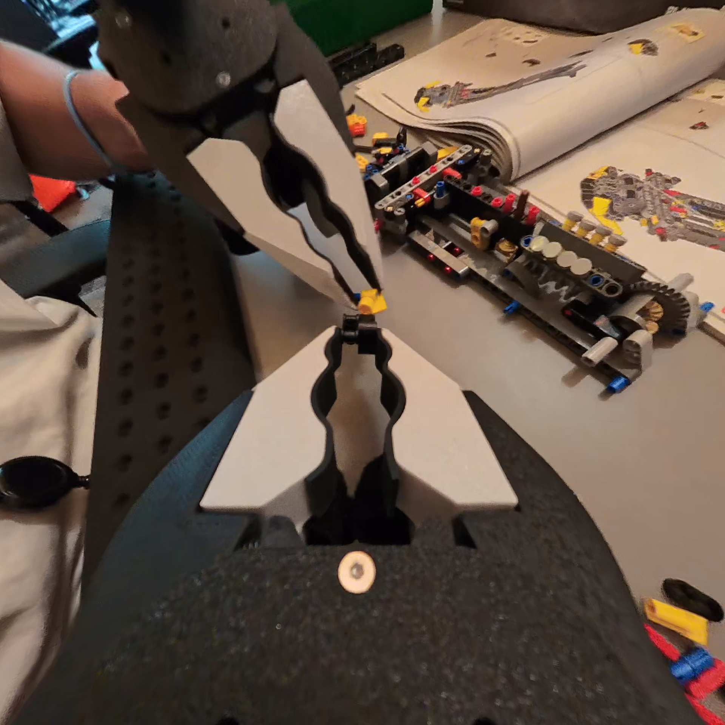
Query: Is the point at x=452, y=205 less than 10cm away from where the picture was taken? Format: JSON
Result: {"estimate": false}
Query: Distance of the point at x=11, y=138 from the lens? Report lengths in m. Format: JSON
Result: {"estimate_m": 0.244}
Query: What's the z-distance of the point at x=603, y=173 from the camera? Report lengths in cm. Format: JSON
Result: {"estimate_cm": 21.5}
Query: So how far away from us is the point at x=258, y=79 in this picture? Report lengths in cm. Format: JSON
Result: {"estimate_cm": 13.9}
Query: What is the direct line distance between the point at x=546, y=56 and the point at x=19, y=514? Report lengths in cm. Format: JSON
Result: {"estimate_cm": 54.3}
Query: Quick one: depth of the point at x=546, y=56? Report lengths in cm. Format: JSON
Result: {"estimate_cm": 30.2}
